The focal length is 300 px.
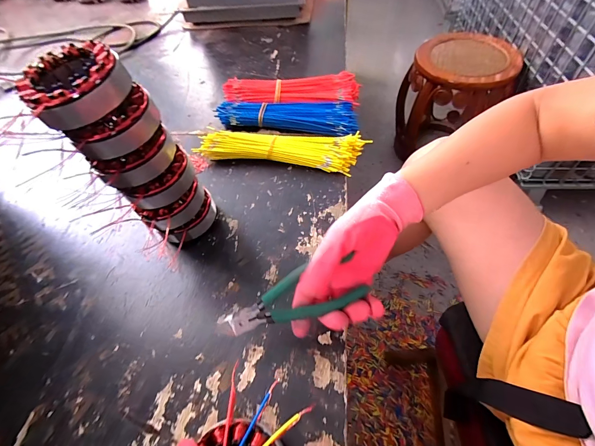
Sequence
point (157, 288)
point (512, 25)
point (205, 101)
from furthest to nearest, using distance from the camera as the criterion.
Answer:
point (512, 25)
point (205, 101)
point (157, 288)

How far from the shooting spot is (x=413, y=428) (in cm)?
72.9

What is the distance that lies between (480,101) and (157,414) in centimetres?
110.5

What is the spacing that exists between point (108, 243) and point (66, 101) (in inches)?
9.83

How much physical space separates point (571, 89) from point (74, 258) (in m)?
0.63

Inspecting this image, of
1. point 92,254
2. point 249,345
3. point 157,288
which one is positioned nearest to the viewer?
point 249,345

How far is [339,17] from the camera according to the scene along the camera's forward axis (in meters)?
0.80

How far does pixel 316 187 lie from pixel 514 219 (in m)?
0.28

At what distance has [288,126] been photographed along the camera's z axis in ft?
1.74

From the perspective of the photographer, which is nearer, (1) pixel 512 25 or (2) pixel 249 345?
(2) pixel 249 345

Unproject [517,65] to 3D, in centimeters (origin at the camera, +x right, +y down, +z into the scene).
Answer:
(68.1, -48.8, 92.1)

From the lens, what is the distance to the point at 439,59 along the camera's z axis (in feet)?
3.11

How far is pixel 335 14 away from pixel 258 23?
0.685 feet

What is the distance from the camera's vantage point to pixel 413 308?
0.89m

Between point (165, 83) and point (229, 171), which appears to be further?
point (165, 83)

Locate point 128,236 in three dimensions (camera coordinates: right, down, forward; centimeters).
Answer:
(-25.0, 2.0, 43.9)

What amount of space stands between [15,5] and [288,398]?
1497 millimetres

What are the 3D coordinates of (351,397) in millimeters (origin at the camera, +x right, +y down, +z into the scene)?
(139, 452, 772)

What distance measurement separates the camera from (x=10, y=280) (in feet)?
1.36

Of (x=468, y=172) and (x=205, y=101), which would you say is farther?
(x=205, y=101)

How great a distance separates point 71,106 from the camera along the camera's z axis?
9.72 inches

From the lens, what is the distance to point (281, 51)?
69.6cm

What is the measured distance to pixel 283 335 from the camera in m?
0.34
